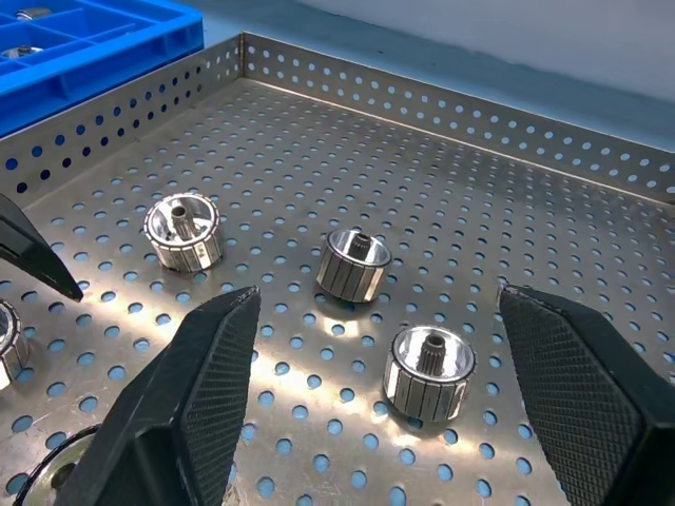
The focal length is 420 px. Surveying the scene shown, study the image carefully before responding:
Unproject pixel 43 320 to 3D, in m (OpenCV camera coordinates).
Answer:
(-0.134, 0.033, 0.193)

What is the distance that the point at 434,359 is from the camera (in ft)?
0.58

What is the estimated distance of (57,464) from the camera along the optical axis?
0.487 feet

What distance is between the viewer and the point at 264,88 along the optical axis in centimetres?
42.2

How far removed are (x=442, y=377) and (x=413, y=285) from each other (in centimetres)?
8.8

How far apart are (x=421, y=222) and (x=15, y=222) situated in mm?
230

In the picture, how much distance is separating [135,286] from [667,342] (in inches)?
12.13

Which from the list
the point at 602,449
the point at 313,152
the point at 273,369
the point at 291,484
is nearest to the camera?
the point at 602,449

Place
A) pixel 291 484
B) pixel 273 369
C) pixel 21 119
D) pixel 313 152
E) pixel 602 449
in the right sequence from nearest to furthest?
pixel 602 449, pixel 291 484, pixel 273 369, pixel 21 119, pixel 313 152

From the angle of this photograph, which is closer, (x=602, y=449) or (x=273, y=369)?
(x=602, y=449)

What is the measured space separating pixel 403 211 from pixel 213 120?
0.18m

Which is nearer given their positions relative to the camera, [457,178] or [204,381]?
[204,381]

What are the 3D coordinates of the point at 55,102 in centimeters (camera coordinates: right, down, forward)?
(-17.9, -9.7, 26.8)

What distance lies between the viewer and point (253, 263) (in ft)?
0.80

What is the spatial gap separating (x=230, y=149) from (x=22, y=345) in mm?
203

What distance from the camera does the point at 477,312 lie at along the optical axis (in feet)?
0.79

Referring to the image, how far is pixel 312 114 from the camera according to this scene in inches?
15.56

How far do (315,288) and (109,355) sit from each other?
0.11 m

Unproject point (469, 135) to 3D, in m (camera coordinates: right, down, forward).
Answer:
(0.131, -0.109, 0.389)

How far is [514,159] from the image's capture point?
1.268ft

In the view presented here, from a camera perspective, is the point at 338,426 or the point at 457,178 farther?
the point at 457,178

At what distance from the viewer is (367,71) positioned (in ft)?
1.27

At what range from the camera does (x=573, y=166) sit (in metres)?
0.37
